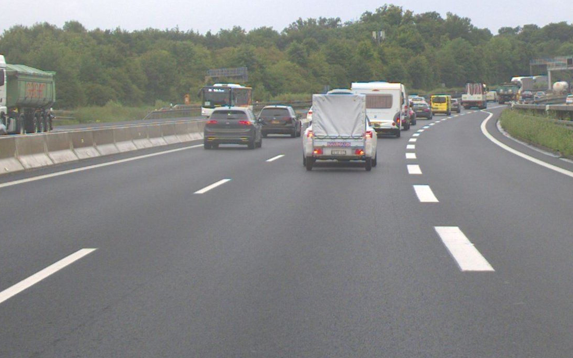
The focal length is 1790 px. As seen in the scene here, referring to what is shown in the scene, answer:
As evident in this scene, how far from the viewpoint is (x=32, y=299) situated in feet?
46.0

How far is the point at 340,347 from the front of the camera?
38.0 ft

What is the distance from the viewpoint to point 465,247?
19.3 metres

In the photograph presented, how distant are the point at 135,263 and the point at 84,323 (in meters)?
4.70

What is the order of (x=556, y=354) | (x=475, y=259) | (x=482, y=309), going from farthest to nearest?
(x=475, y=259), (x=482, y=309), (x=556, y=354)

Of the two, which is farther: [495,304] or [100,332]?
[495,304]

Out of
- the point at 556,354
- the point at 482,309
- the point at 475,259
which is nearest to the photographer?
the point at 556,354

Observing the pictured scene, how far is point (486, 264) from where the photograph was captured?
17.0 m

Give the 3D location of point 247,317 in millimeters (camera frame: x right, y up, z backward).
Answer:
(-276, -978, -12793)

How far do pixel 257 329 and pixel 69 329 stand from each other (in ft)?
4.15

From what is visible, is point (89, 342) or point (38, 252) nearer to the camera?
point (89, 342)

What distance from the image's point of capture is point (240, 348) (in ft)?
37.1

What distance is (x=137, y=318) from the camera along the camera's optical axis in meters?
13.0

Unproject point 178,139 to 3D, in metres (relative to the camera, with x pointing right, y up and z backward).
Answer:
(-3.85, 1.39, -63.74)

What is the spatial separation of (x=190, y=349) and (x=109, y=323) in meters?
1.46

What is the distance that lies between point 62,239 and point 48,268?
3.39 meters

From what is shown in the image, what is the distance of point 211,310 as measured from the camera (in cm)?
1317

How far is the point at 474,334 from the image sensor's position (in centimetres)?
1193

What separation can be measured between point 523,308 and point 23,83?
212ft

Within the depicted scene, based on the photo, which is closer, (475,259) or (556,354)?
(556,354)

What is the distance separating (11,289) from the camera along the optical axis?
1500cm

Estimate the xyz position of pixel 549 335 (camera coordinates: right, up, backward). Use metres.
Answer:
(1.77, -1.05, -12.03)

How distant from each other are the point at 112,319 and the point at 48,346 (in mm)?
1366
